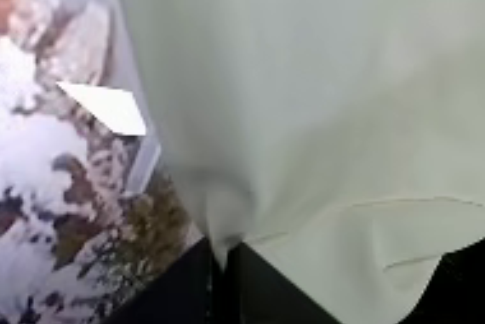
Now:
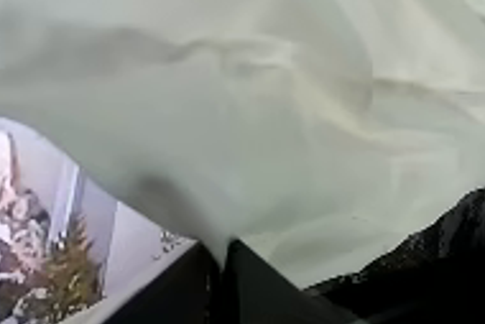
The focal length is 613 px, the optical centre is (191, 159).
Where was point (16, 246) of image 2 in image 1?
[92, 171]
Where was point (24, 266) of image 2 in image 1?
[97, 199]
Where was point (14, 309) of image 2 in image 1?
[77, 255]
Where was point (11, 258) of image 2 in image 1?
[84, 187]
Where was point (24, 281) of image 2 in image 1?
[95, 219]
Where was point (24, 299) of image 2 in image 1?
[92, 243]
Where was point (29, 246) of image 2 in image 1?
[107, 174]
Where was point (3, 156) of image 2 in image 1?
[103, 43]
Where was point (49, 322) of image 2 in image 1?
[116, 276]
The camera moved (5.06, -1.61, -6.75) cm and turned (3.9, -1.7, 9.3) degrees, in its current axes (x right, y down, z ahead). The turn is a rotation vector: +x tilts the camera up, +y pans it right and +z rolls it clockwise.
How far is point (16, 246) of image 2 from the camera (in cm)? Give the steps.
In image 1: (92, 171)
Lens distortion: small
Without the rotation = (92, 171) rotated by (-3.9, 1.7, -9.3) degrees = (117, 227)
Parallax in x = 117 - 16 = 101 px
Pixels from centre = 117 - 191 = -74 px
Depth = (focal length · move right - pixels from centre · move ahead) / parallax = (613 · 5.06 - (-74) · (-6.75)) / 101 = (3101.78 - 499.5) / 101 = 2602.28 / 101 = 25.8 cm
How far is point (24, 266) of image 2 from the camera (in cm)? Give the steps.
In image 1: (97, 199)
Lens distortion: small
Without the rotation = (97, 199) rotated by (-3.9, 1.7, -9.3) degrees = (126, 254)
Parallax in x = 126 - 24 = 102 px
Pixels from centre = 126 - 191 = -65 px
Depth = (focal length · move right - pixels from centre · move ahead) / parallax = (613 · 5.06 - (-65) · (-6.75)) / 102 = (3101.78 - 438.75) / 102 = 2663.03 / 102 = 26.1 cm
